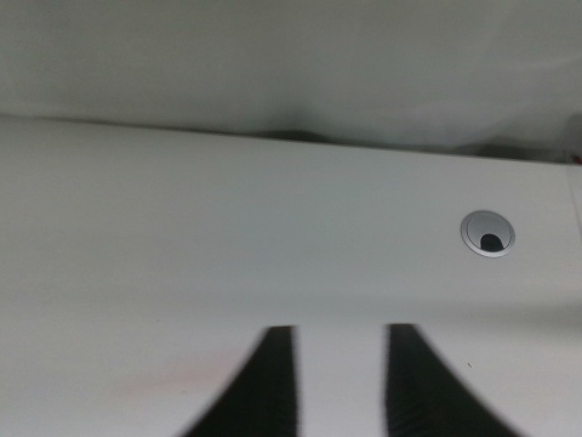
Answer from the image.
<question>Which is nearest the camera out of the round metal grommet near (x=488, y=233) and the spot at pixel (x=528, y=365)?</question>
<answer>the spot at pixel (x=528, y=365)</answer>
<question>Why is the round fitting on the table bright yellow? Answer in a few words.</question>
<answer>It isn't yellow; it's silver-grey.</answer>
<question>Checking: how far is the spot at pixel (x=365, y=174) from my camera right now in cm? Roughly is fine. Say it as you would aloud.</question>
<answer>sixty-one centimetres</answer>
<question>Looking at this photo, is the spot at pixel (x=427, y=113) or the spot at pixel (x=15, y=22) farther from where the picture was taken?</question>
<answer>the spot at pixel (x=427, y=113)</answer>
<question>what depth is the spot at pixel (x=444, y=56) at
Measure in cm. Roughly is fine. Say it as you would aloud.</question>
<answer>fifty-five centimetres</answer>
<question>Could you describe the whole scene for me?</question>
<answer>The camera looks onto a mostly empty, pale tabletop, with a round fitting set into it on the right and a grey surface running along the top of the view. Two blurry, dark gripper fingers reach in from the bottom edge. There is a faint reddish smudge on the surface towards the lower left.</answer>
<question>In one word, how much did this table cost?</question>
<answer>Unknown</answer>
